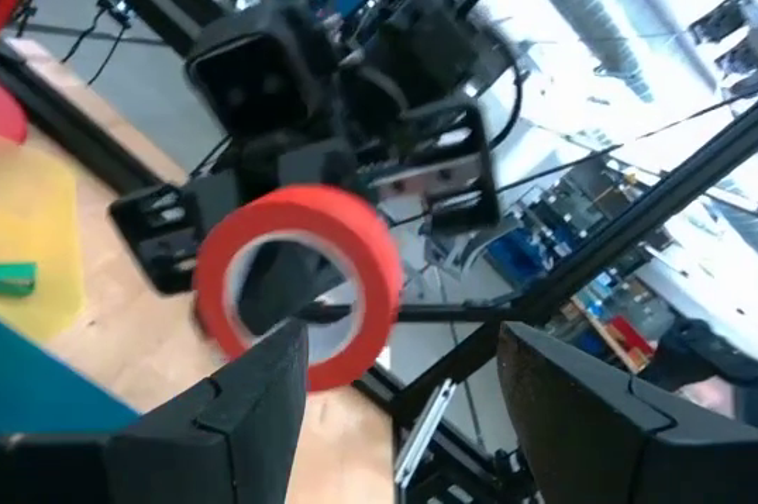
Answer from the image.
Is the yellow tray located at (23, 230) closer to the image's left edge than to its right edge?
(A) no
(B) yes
(B)
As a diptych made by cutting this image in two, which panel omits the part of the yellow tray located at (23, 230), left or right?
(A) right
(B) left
(A)
